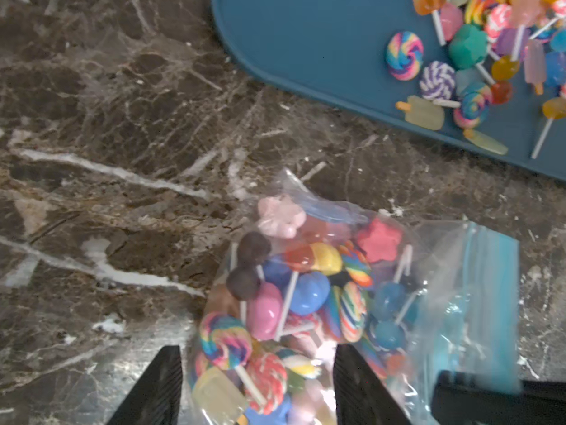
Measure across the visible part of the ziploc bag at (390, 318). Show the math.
Physical size ≈ 14.2 cm
Opposite edges: (203, 315), (515, 320)
Size in the image = √((515 - 203)² + (320 - 315)²) = 312 px
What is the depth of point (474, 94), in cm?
18.5
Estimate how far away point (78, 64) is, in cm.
13.3
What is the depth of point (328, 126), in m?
0.171
